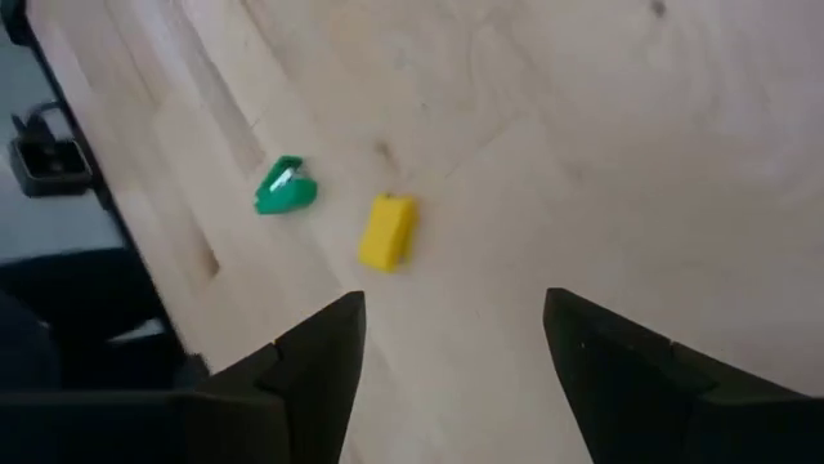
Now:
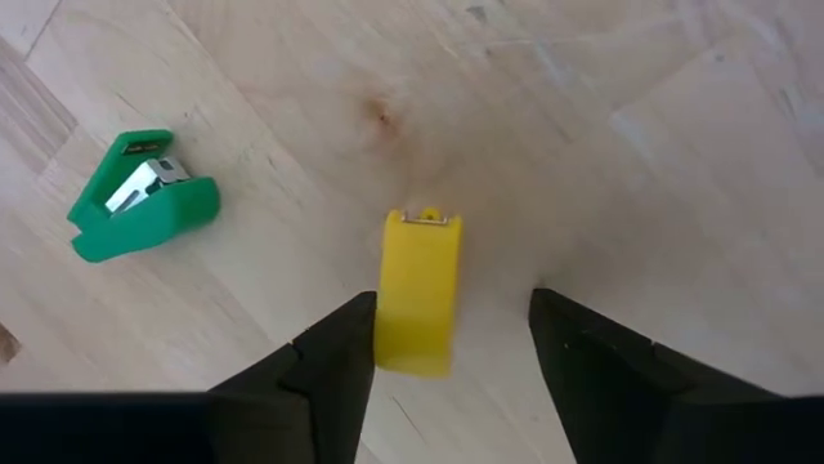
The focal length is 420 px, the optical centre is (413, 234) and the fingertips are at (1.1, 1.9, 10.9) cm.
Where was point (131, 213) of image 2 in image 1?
[278, 192]
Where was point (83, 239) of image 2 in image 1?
[259, 203]
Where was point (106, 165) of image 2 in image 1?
[272, 170]
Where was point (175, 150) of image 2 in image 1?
[303, 166]
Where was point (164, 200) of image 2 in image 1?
[292, 186]
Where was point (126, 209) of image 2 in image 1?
[277, 190]
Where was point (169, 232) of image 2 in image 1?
[292, 203]
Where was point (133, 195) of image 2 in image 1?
[280, 184]
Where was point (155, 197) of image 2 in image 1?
[288, 185]
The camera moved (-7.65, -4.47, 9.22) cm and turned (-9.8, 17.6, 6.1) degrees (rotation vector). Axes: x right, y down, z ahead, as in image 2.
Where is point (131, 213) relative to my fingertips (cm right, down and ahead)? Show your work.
In image 1: (278, 192)
Lens distortion: small
Without the rotation = (278, 192) rotated by (9.8, -17.6, -6.1) degrees = (97, 129)
Shift in y = 129 - 213 = -84 px
Pixels from centre = 129 - 234 = -105 px
Depth = (focal length · move down - pixels from centre · move ahead) / shift = (420 · (-4.47) - (-105) · 9.22) / (-84) = (-1877.4 - (-968.1)) / (-84) = -909.3 / (-84) = 10.8 cm
Right of the camera = (x - centre x) · depth / focal length = (131 - 413) · 10.8 / 420 = -7.3 cm
Down from the camera = (y - centre y) · depth / focal length = (213 - 234) · 10.8 / 420 = -0.5 cm
From the fingertips = (right, down, depth) - fingertips = (-7.3, -0.5, 10.8) - (1.1, 1.9, 10.9) = (-8.4, -2.4, -0.1) cm
Between the fingers? no
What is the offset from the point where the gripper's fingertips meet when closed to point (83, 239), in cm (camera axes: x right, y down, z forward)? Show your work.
In image 1: (259, 203)
Lens distortion: small
Without the rotation = (259, 203) rotated by (9.8, -17.6, -6.1) degrees = (73, 144)
Shift in y = 144 - 239 = -95 px
Pixels from centre = 144 - 234 = -90 px
Depth = (focal length · move down - pixels from centre · move ahead) / shift = (420 · (-4.47) - (-90) · 9.22) / (-95) = (-1877.4 - (-829.8)) / (-95) = -1047.6 / (-95) = 11.0 cm
Right of the camera ≈ -8.8 cm
Down from the camera ≈ 0.1 cm
From the fingertips = (right, down, depth) - fingertips = (-8.8, 0.1, 11.0) - (1.1, 1.9, 10.9) = (-9.9, -1.8, 0.1) cm
Between the fingers? no
